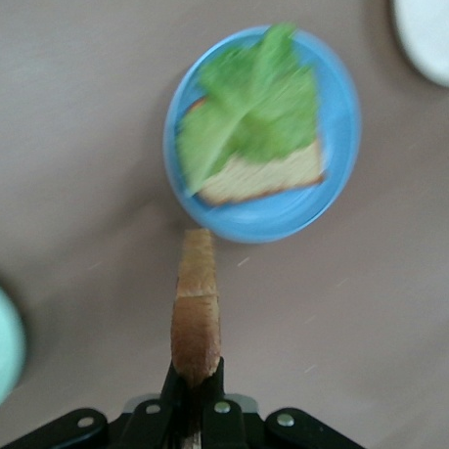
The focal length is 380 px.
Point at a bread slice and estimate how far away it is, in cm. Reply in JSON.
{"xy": [196, 343], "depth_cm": 13.6}
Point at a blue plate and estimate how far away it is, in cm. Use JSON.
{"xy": [270, 218], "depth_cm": 39.8}
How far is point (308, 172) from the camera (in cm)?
38.7
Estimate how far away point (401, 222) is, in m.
0.468
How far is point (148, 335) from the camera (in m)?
0.412
